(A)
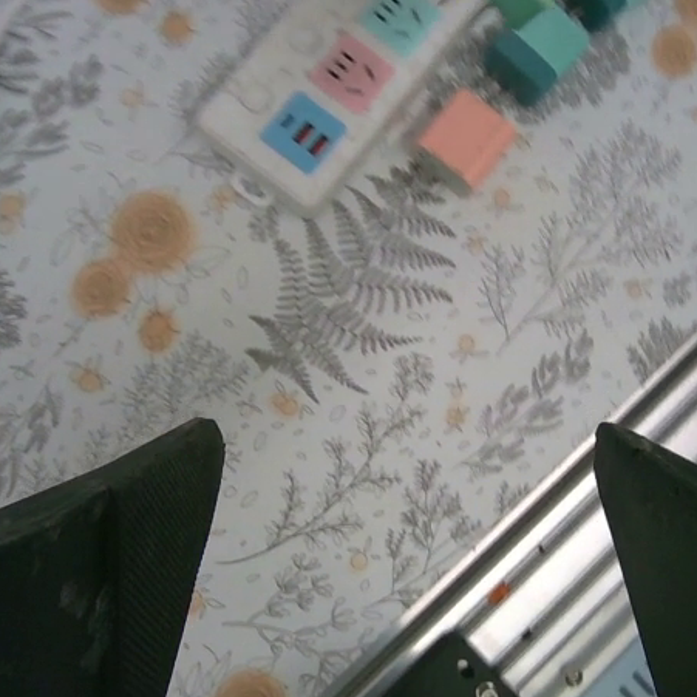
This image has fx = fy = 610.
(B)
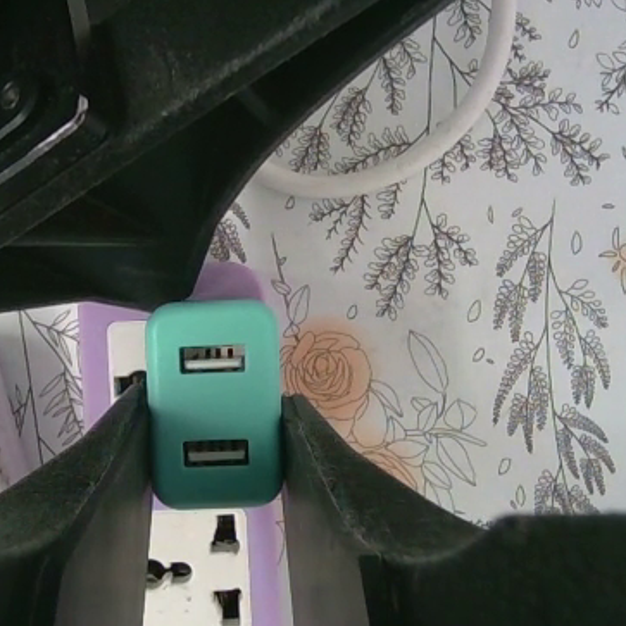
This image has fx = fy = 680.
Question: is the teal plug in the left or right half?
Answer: left

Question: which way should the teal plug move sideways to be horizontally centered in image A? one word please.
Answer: left

